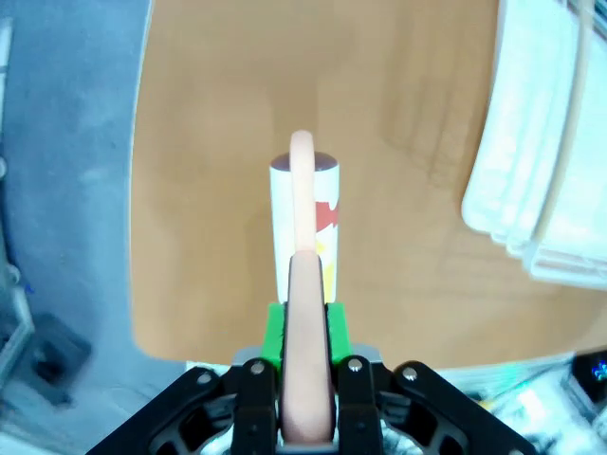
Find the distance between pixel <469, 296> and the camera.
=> 44.3 centimeters
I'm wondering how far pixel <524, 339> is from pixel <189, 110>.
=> 63.7 centimeters
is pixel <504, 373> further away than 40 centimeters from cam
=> yes
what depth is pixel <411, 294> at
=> 42.4 centimeters
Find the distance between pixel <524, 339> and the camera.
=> 51.7 centimeters
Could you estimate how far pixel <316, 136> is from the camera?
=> 32.6 centimeters
